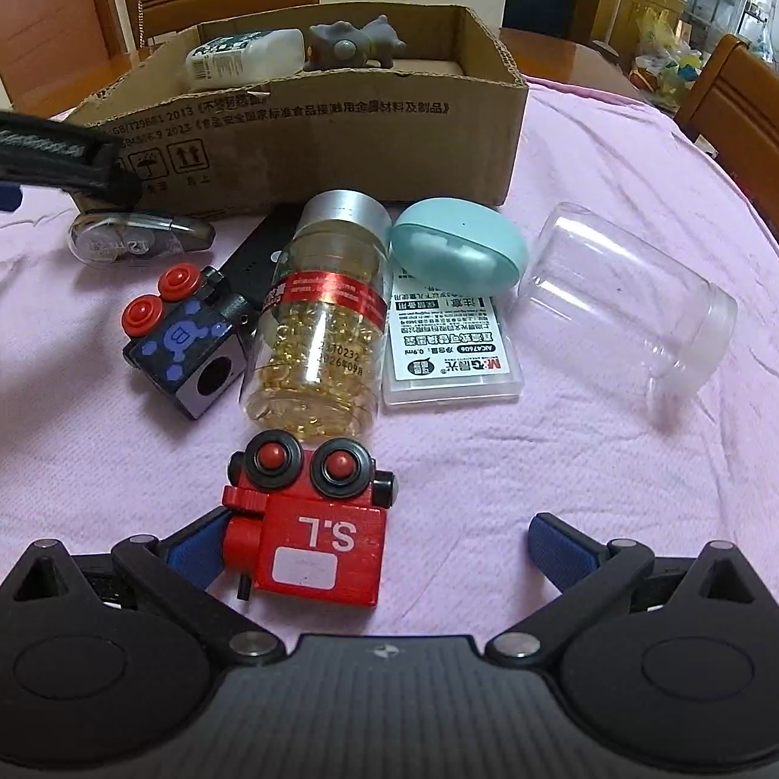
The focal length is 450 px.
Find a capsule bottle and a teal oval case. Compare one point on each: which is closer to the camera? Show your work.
Capsule bottle: pixel (320, 324), depth ≈ 13.7 cm
Teal oval case: pixel (458, 252), depth ≈ 16.8 cm
Depths: 13.7 < 16.8
Closer to the camera: capsule bottle
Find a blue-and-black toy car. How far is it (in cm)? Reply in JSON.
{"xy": [186, 342], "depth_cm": 14.9}
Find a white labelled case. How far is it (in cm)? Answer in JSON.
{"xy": [452, 345], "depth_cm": 17.1}
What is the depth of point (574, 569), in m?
0.102
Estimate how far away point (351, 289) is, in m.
0.143
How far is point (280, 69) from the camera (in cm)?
26.9
